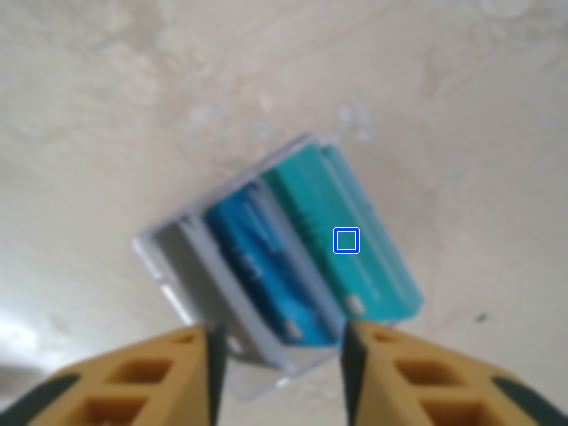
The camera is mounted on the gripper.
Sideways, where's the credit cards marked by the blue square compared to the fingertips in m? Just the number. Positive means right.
0.029
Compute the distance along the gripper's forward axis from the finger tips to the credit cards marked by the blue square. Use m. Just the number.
0.071
